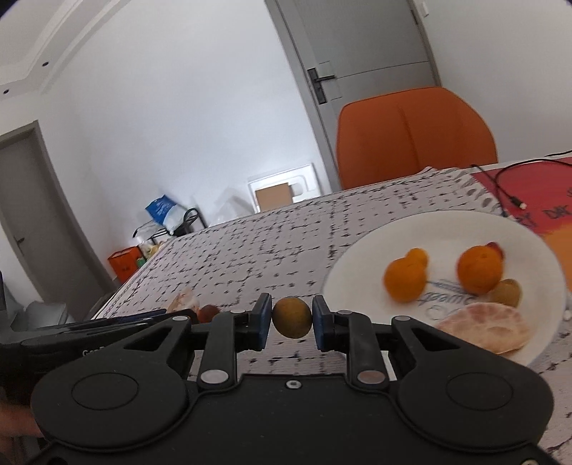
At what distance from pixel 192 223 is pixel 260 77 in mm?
1121

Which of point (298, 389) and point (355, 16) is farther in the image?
point (355, 16)

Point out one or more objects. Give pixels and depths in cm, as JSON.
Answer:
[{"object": "white plate", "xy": [357, 264], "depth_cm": 24.3}, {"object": "small olive-green fruit", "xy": [291, 316], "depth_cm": 12.3}]

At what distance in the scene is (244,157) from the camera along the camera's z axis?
170.6 centimetres

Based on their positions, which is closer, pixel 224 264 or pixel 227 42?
pixel 224 264

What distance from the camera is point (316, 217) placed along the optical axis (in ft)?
1.385

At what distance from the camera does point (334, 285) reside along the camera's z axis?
0.221 m

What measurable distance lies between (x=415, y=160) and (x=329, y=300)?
0.620 metres

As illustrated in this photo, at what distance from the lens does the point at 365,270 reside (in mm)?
241

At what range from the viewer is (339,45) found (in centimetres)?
126.1

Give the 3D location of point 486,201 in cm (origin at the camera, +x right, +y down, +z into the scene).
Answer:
(25.3, -4.5, 28.2)

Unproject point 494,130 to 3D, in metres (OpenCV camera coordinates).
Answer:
(0.908, -0.479, 0.887)

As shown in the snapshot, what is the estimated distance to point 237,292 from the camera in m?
0.314

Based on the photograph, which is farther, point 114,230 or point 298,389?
point 114,230

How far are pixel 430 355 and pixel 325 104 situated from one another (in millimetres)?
1631

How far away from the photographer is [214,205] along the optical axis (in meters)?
1.915

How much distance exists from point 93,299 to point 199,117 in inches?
82.25

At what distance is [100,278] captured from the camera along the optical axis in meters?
2.225
